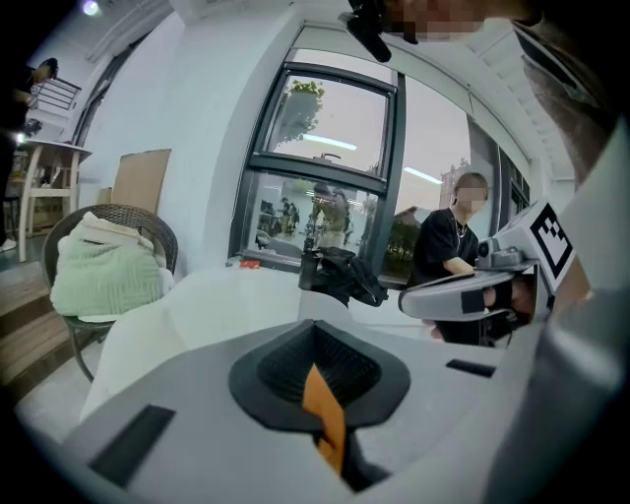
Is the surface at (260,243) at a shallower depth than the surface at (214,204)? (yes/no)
no
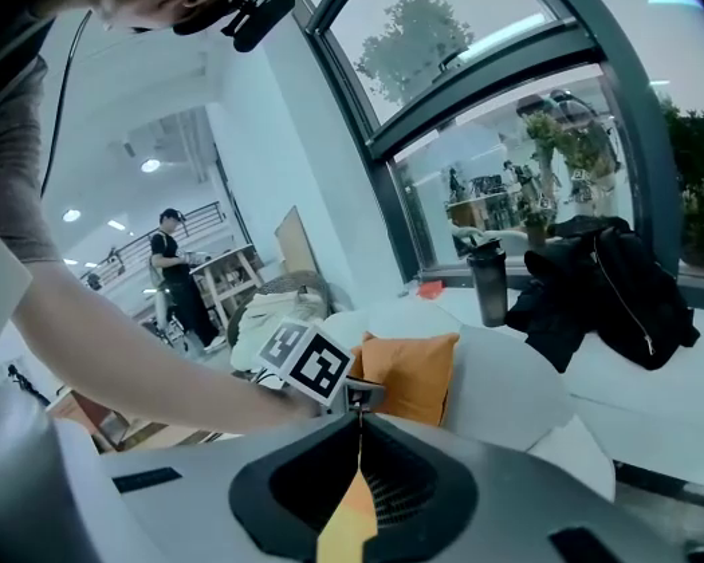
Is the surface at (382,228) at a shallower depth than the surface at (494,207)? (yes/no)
no
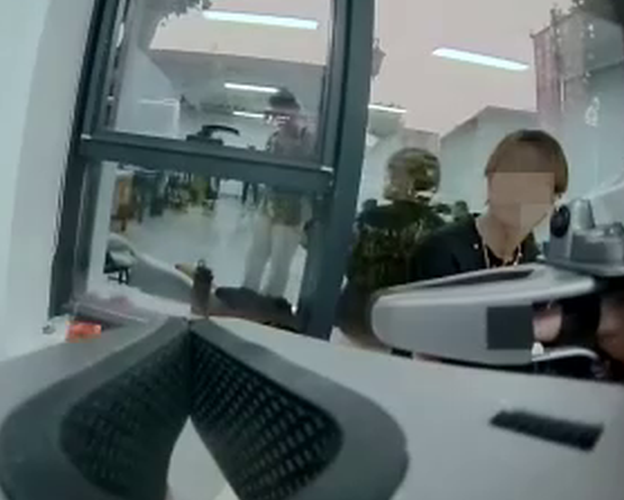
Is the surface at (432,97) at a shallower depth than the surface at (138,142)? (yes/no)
no
